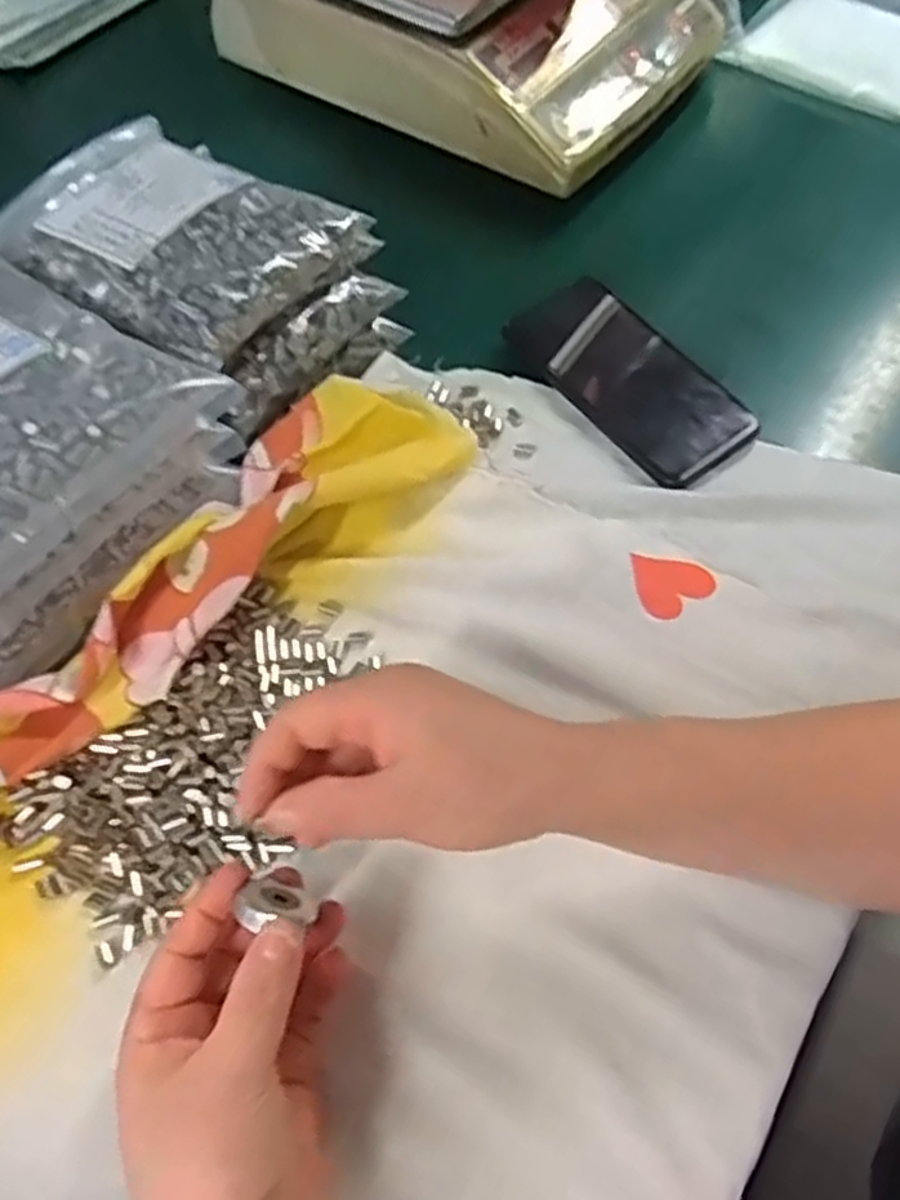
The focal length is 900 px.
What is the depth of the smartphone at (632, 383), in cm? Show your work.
Opposite edges: (533, 305), (722, 465)
Actual span parallel to the image plane ≈ 15.2 cm
Span in pixels = √((722 − 533)² + (465 − 305)²) = 248 px
Depth = focal length × actual span ÷ span in pixels = 900 × 15.2 ÷ 248 = 55.2 cm
